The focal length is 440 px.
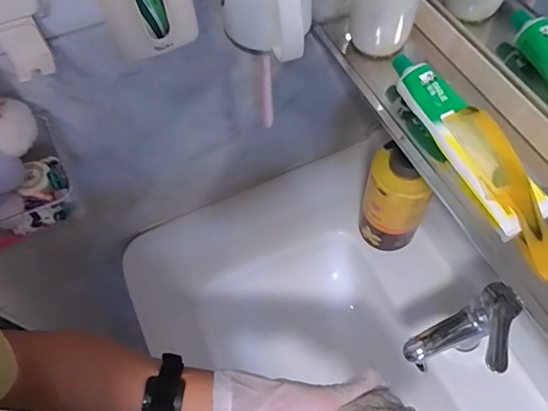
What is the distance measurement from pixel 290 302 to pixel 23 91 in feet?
1.448

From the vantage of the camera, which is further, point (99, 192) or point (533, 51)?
point (99, 192)

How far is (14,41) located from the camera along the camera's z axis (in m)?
0.411

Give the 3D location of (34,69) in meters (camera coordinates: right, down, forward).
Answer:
(-0.211, -0.119, 0.410)

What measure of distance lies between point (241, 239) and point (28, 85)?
346 millimetres

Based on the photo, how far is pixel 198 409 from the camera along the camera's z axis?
419 millimetres

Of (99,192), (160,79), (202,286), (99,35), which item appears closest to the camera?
(99,35)

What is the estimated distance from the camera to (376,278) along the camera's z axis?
681 mm

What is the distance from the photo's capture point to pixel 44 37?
0.418 m

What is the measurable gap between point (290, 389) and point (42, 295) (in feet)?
1.612

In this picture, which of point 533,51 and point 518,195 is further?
point 533,51

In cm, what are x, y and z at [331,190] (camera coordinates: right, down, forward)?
(9.7, -2.4, 74.1)

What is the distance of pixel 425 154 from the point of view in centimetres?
43.4

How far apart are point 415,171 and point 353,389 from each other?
27.4 centimetres

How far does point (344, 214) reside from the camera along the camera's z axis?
71.6cm

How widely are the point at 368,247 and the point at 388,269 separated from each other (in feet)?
0.149

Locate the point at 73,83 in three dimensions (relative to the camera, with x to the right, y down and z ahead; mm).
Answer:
(-209, -127, 484)

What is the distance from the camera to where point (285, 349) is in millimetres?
669

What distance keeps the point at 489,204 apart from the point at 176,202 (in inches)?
18.19

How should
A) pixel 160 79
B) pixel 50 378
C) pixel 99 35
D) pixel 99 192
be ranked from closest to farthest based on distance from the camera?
pixel 50 378 < pixel 99 35 < pixel 160 79 < pixel 99 192

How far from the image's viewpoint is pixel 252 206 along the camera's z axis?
71.9cm

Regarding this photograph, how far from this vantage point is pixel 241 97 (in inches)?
23.05
